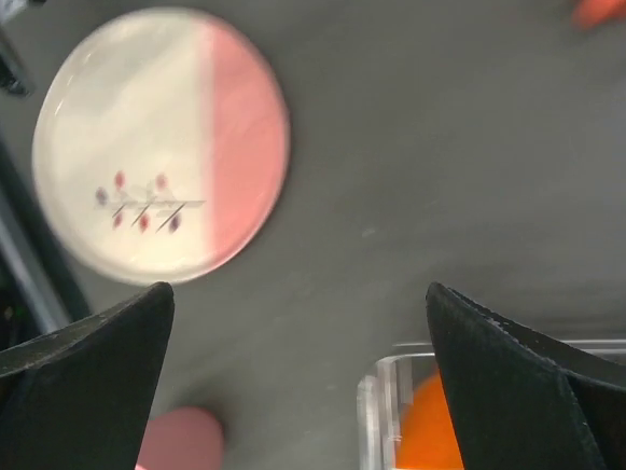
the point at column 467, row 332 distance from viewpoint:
114 mm
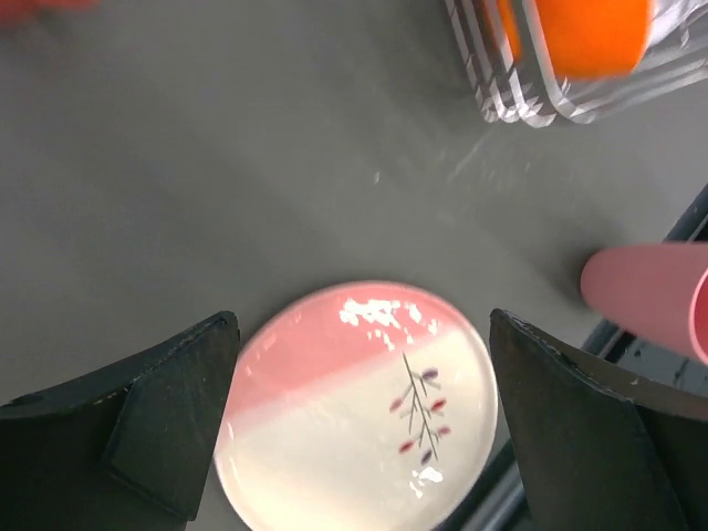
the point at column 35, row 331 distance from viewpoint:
257 mm
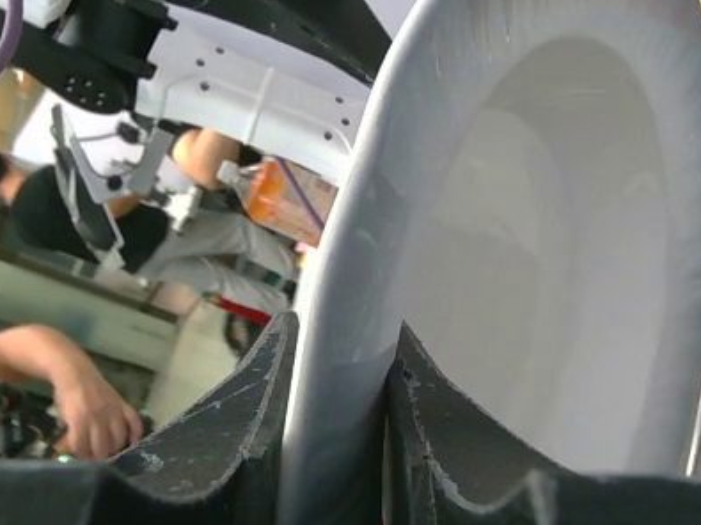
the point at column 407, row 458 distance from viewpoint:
78 mm
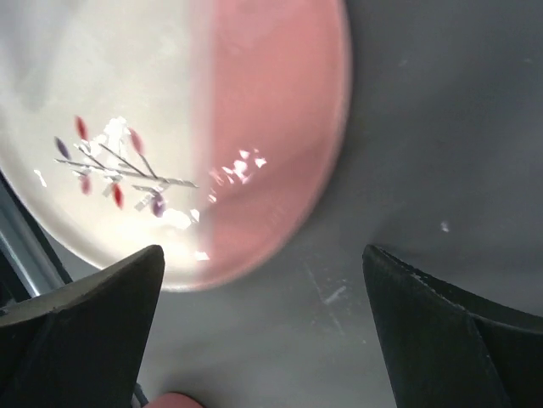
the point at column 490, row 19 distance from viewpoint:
113 mm
